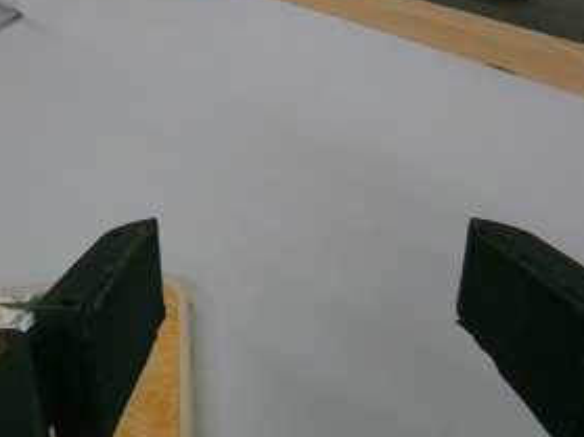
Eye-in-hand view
Query: Camera distance of point 72,197? Give it in m.
Result: The depth is 0.220 meters.
Query: What's the camera depth reading for point 51,36? Give it in m.
Result: I'd say 0.305 meters.
Query: I want to know how far point 344,431 is from the camera. Give it in m.
Result: It's 0.160 meters away.
